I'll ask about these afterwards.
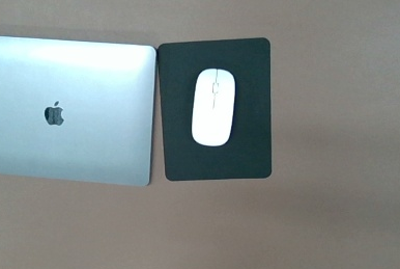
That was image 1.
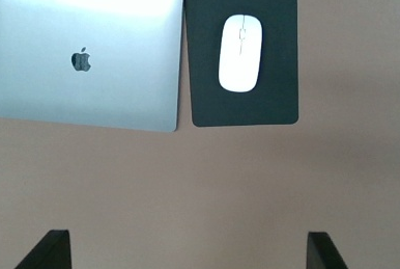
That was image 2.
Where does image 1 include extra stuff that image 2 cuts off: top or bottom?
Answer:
Top
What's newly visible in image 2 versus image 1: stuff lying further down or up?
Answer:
Down
